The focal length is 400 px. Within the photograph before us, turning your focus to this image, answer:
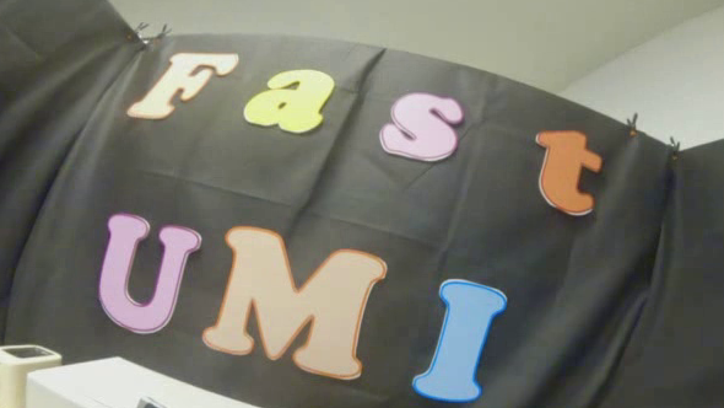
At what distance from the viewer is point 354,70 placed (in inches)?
40.60

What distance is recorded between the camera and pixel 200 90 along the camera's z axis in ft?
3.26

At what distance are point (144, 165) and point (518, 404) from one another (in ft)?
3.67

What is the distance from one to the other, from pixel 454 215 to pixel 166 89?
0.90 meters

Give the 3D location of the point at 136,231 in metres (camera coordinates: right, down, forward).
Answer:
(-0.547, 0.037, 0.845)

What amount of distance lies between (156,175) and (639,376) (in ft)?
4.19

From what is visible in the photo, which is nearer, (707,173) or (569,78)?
(707,173)

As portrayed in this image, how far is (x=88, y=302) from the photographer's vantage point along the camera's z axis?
786mm

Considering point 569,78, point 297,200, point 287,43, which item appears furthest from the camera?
point 569,78

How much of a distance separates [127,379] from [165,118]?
2.411ft

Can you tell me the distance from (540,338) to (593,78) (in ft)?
6.18

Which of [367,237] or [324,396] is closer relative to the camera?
[324,396]

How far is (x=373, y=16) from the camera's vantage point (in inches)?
78.01

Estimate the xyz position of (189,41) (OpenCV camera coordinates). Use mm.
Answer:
(-550, -629, 1070)

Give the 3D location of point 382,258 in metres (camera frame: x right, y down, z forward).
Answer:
(0.043, 0.131, 0.827)

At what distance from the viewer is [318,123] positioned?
38.00 inches

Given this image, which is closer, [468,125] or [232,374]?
[232,374]

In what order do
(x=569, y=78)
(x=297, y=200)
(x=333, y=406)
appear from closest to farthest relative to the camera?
1. (x=333, y=406)
2. (x=297, y=200)
3. (x=569, y=78)

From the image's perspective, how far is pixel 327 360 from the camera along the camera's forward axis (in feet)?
2.42

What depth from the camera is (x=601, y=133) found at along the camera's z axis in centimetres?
97.7

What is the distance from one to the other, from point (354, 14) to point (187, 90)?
1344mm

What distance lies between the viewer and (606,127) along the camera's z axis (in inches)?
38.85

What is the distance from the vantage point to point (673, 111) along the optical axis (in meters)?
1.09
